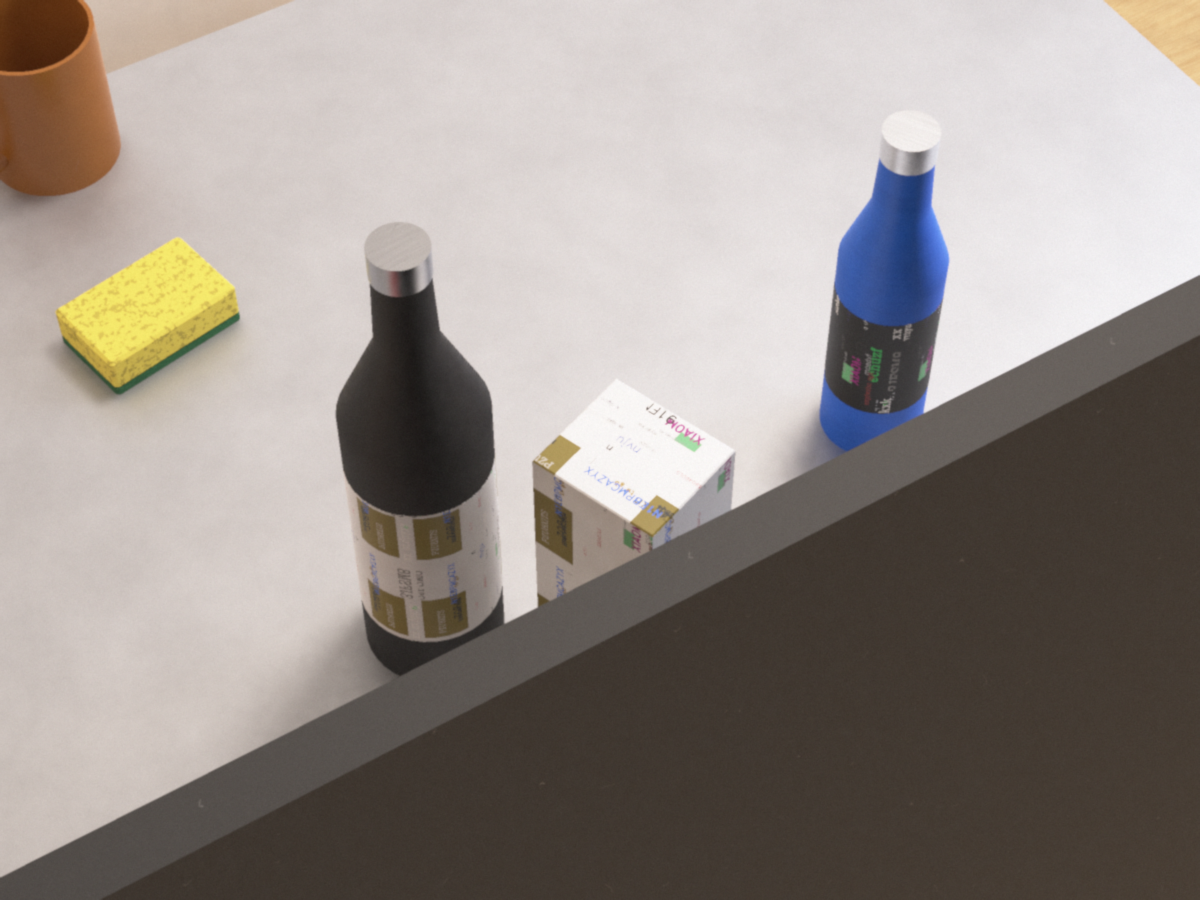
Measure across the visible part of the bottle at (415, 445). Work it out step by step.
True size ≈ 7.4 cm
Edges: (341, 456), (493, 435)
Apparent size = √((493 - 341)² + (456 - 435)²) = 153 px
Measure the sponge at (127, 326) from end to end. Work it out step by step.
True size ≈ 9.6 cm
Edges: (79, 357), (216, 271)
Apparent size = √((216 - 79)² + (357 - 271)²) = 162 px
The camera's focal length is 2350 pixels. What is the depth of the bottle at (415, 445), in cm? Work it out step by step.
Distance from the camera = focal length × true size / apparent size = 2350 × 7.4 / 153 = 113.7 cm
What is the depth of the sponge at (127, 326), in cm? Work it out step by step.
Distance from the camera = focal length × true size / apparent size = 2350 × 9.6 / 162 = 139.3 cm
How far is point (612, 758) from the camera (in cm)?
72.8
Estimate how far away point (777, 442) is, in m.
1.363
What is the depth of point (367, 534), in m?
1.172
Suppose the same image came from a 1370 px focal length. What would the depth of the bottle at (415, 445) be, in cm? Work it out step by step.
Distance from the camera = focal length × true size / apparent size = 1370 × 7.4 / 153 = 66.3 cm
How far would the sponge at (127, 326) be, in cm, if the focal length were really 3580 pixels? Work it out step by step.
Distance from the camera = focal length × true size / apparent size = 3580 × 9.6 / 162 = 212.1 cm
